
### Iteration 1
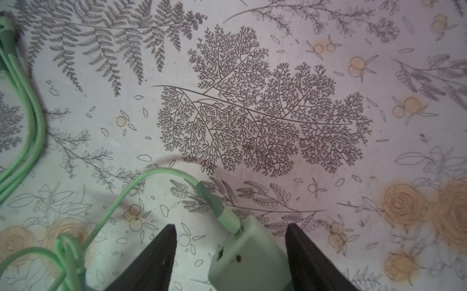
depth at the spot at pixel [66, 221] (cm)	12.0
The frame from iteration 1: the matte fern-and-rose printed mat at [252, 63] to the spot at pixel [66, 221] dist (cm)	17.8

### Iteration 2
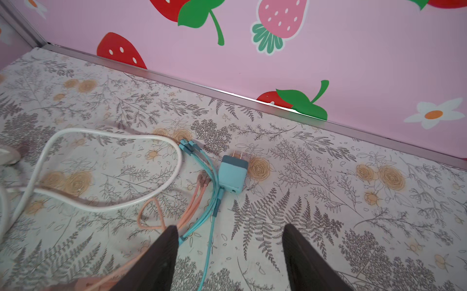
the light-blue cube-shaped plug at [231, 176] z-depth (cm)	23.9
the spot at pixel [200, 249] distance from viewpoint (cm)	21.8
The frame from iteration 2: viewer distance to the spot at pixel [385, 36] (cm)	21.2

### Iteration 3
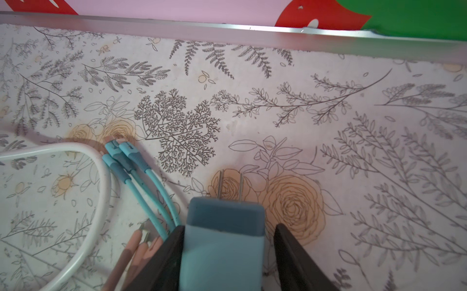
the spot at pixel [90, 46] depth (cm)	18.6
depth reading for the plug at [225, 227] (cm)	8.1
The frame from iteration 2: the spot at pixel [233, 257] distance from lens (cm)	21.3
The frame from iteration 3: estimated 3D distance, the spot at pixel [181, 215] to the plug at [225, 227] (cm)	4.6
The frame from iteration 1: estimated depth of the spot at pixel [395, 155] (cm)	11.7
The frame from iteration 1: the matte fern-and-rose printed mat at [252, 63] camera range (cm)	12.5
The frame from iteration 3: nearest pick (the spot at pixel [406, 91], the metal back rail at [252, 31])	spot at pixel [406, 91]
